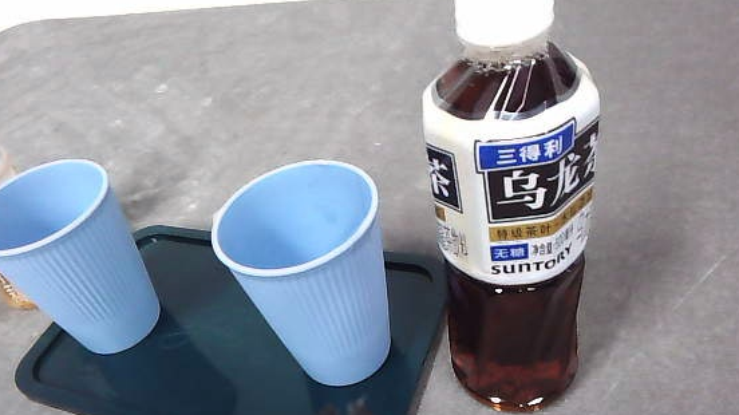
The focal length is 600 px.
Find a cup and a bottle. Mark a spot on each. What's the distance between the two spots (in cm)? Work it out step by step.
Cup: at (297, 238), depth ≈ 33.5 cm
Bottle: at (509, 115), depth ≈ 19.7 cm
Difference across the image ≈ 8.4 cm
Depth difference = 33.5 - 19.7 = 13.8 cm
Straight-line distance = √(difference across the image² + depth difference²) = √(8.4² + 13.8²) = 16.2 cm
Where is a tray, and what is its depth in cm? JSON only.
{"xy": [212, 383], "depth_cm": 36.4}
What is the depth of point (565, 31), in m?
0.558
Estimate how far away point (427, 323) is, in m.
0.357
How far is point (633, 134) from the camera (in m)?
0.439
